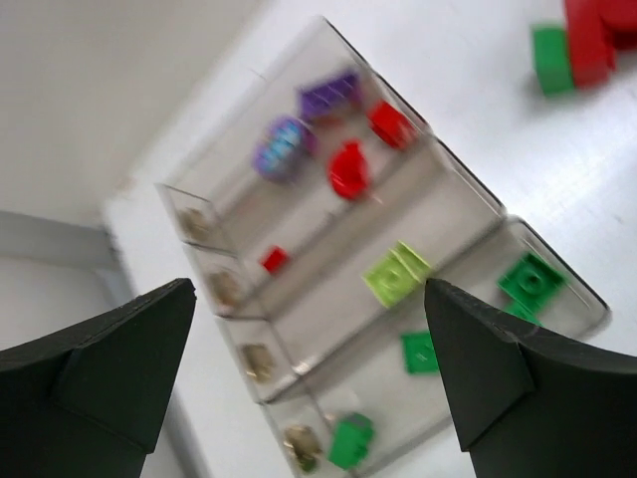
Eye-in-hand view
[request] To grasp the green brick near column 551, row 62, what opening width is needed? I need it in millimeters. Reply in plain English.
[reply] Probably around 22 mm.
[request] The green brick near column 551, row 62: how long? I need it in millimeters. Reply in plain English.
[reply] I'd say 45 mm.
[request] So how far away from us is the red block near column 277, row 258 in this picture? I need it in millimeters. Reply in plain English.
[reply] Roughly 376 mm from the viewpoint.
